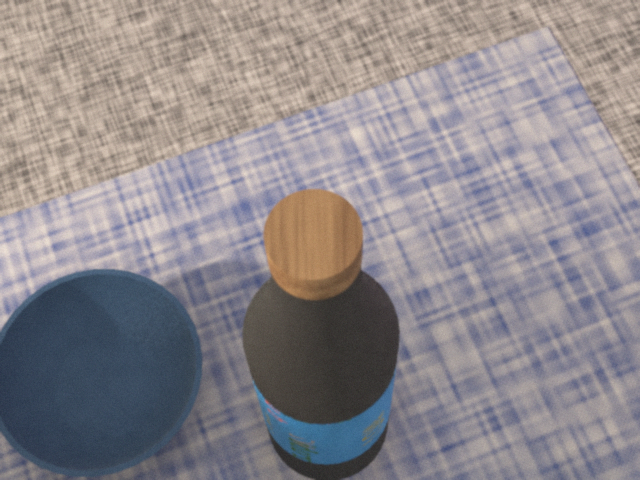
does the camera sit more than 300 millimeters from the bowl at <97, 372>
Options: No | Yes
Yes
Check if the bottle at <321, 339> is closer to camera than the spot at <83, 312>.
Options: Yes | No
Yes
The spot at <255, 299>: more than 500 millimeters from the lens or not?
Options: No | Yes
No
